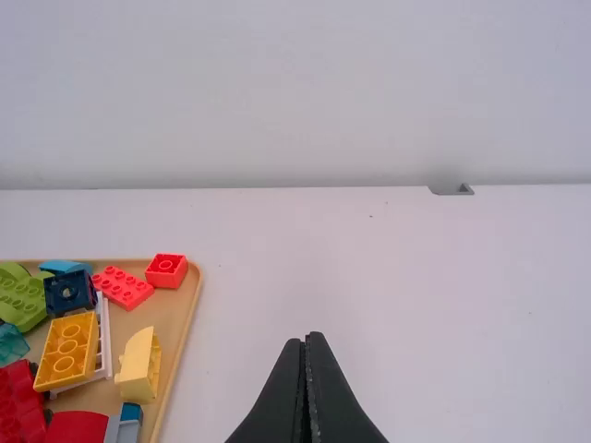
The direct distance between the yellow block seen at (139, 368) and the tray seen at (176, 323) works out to seventy-three millimetres.
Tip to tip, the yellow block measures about fifty-two millimetres.
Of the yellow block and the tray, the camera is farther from the tray.
